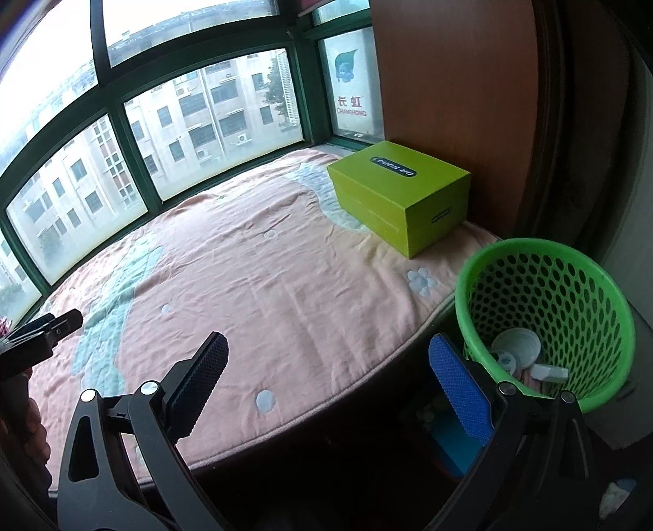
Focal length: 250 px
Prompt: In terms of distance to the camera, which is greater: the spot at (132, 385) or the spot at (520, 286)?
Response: the spot at (520, 286)

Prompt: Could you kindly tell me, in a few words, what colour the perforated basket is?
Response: Bright green

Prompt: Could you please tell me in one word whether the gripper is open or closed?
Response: Open

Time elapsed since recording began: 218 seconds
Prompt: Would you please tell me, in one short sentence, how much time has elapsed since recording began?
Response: 218 seconds have elapsed since recording began.

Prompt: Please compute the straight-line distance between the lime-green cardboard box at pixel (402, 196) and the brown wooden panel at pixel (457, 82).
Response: 8.1in

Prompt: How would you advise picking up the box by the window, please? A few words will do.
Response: Grip opposite sides gently

